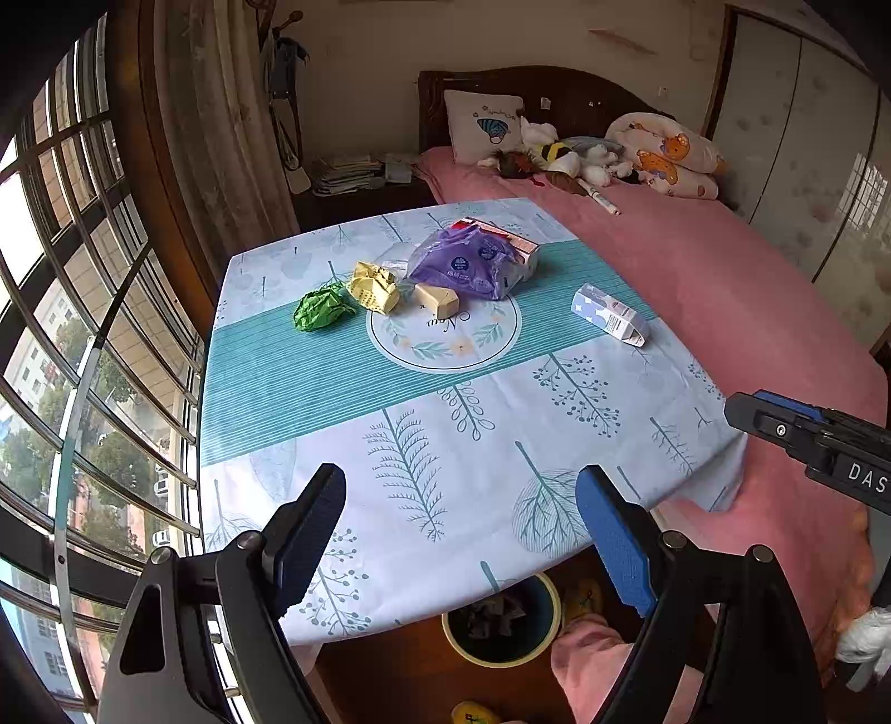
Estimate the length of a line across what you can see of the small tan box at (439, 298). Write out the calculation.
Physical size ~ 6.0 cm
Opposite edges: (424, 283), (455, 314)
Apparent size = sqrt((455 - 424)**2 + (314 - 283)**2) = 44 px
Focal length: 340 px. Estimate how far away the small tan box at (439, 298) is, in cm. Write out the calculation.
Depth = focal length * physical size / apparent size = 340 * 6.0 / 44 = 46.4 cm
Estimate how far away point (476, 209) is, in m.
0.663
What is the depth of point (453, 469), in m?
0.320
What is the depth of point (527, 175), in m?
1.170
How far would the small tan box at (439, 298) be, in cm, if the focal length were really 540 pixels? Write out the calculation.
Depth = focal length * physical size / apparent size = 540 * 6.0 / 44 = 73.6 cm
